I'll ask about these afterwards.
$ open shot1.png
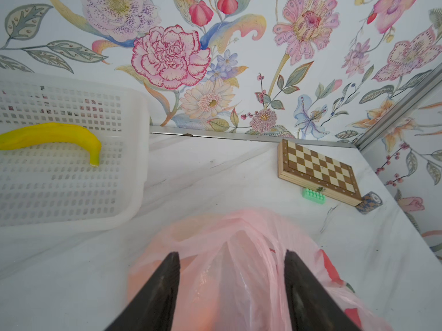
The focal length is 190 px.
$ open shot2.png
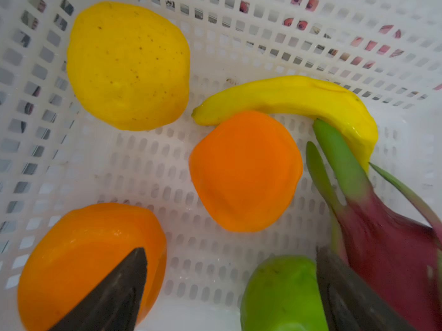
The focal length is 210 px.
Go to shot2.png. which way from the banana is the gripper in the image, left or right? left
